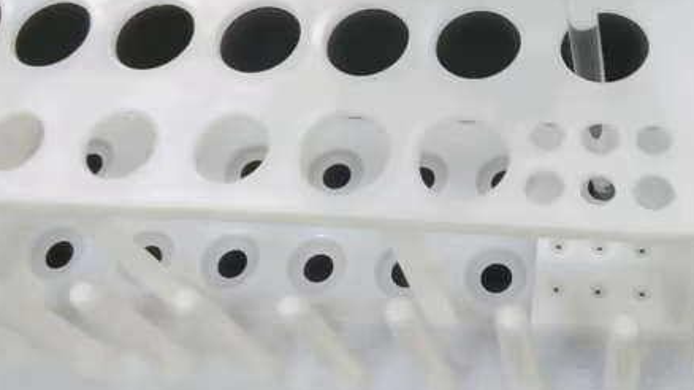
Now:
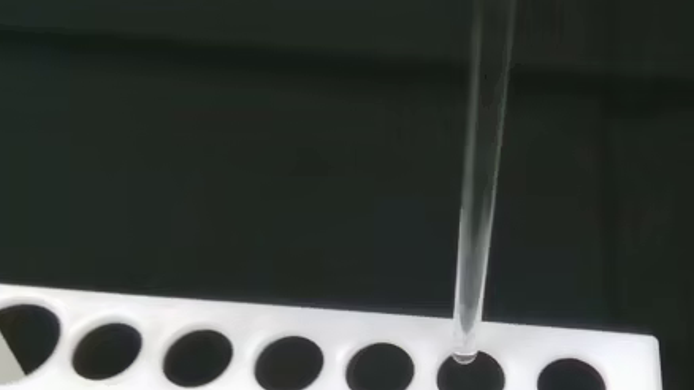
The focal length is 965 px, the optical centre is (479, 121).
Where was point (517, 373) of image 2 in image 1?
[535, 33]
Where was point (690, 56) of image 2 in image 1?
out of view
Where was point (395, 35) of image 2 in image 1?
out of view
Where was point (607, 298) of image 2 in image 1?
out of view
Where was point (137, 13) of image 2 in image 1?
out of view
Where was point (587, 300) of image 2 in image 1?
out of view
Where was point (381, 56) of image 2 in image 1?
out of view
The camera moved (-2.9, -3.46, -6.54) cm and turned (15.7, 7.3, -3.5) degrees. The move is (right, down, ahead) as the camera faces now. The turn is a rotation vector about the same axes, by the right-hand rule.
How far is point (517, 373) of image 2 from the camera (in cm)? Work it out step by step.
Match in image 1: (535, 33)
Lens distortion: small
Without the rotation = (535, 33) rotated by (-15.7, -7.3, 3.5) degrees = (408, 300)
Shift in x = 408 - 517 = -109 px
Pixels from centre = 408 - 479 = -71 px
Depth = (focal length * move right - pixels from centre * move ahead) / shift = (965 * (-2.9) - (-71) * (-6.54)) / (-109) = (-2798.5 - 464.34) / (-109) = -3262.84 / (-109) = 29.9 cm
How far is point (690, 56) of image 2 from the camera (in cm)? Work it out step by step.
Match in image 1: out of view, so can't triangulate
Depth ≈ 54.8 cm
